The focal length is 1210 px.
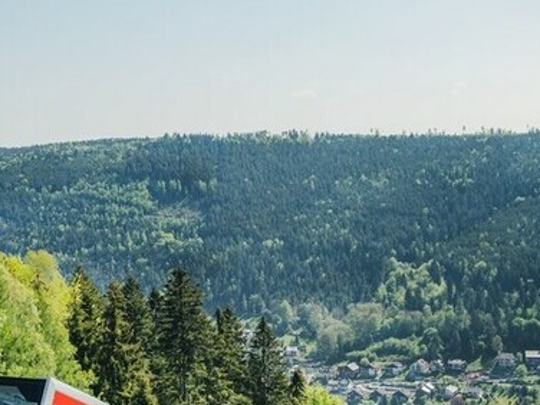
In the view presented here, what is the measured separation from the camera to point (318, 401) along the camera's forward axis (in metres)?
54.4

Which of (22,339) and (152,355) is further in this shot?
(152,355)

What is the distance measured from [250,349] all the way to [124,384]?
42.0ft

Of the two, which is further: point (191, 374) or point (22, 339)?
point (191, 374)

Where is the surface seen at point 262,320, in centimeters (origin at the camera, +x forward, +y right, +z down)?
(6127, -40, 600)

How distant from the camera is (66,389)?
47.0ft

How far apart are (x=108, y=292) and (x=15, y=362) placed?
8.88 metres

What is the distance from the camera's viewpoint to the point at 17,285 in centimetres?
4775

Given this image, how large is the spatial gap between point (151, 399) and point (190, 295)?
5.59 m

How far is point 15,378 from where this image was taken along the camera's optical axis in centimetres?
1415

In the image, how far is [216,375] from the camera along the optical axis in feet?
173

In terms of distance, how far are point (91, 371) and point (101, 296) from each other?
10143mm

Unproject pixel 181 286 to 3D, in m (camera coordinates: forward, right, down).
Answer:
(50.87, -3.72, 3.54)

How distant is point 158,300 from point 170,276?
1.26 m

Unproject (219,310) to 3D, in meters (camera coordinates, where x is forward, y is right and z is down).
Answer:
(57.24, -2.42, 5.14)

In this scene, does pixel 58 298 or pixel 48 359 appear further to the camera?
pixel 58 298

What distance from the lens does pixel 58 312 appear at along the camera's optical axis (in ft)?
171

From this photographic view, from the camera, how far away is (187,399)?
51303 mm

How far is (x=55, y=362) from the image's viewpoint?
1814 inches

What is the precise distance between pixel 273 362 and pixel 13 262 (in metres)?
14.1

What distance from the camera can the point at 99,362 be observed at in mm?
49334
